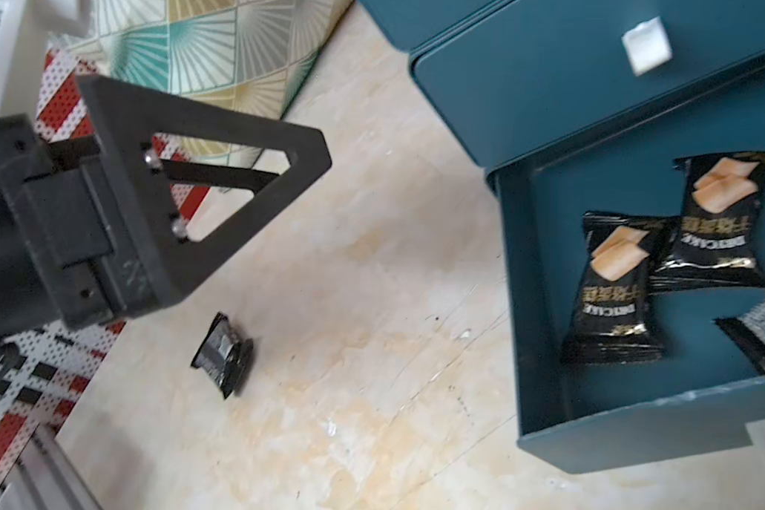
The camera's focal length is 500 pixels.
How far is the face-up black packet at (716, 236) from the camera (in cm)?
26.5
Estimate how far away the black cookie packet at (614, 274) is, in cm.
27.4
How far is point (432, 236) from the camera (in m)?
0.393
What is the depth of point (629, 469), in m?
0.243
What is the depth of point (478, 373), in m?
0.314
